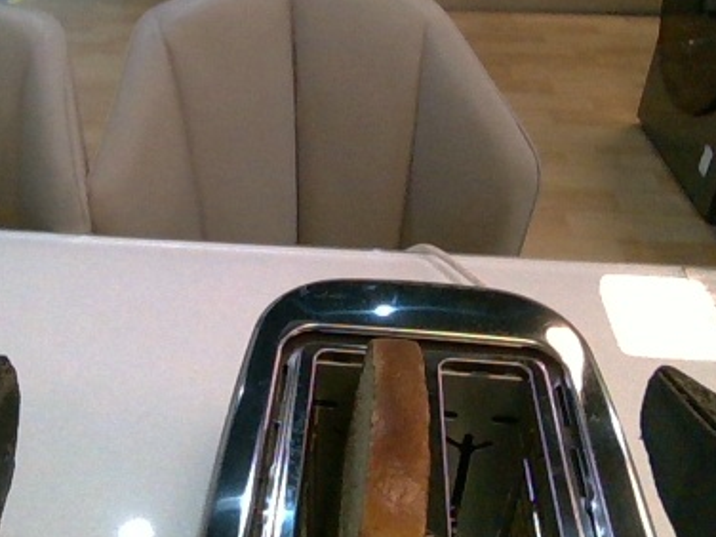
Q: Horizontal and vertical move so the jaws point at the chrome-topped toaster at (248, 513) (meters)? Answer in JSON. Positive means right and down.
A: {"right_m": -0.015, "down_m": 0.151}
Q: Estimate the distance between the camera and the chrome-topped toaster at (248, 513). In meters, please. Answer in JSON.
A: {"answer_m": 0.264}
